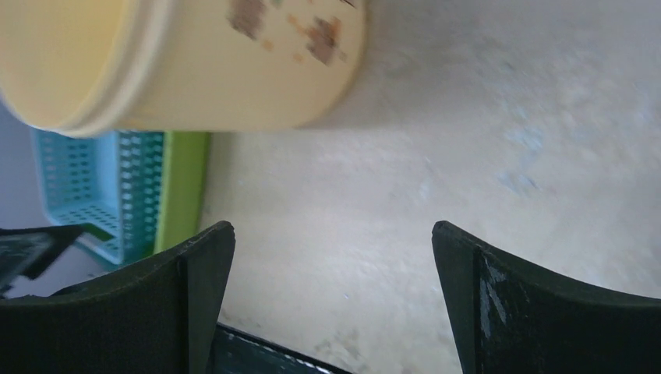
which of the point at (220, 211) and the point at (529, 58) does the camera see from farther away The point at (220, 211)
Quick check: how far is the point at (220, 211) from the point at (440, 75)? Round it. 35 centimetres
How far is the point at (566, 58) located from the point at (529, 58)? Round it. 3 centimetres
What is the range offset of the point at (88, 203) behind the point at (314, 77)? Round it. 29 centimetres
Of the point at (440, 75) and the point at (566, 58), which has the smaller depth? The point at (566, 58)
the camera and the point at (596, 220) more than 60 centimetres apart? No
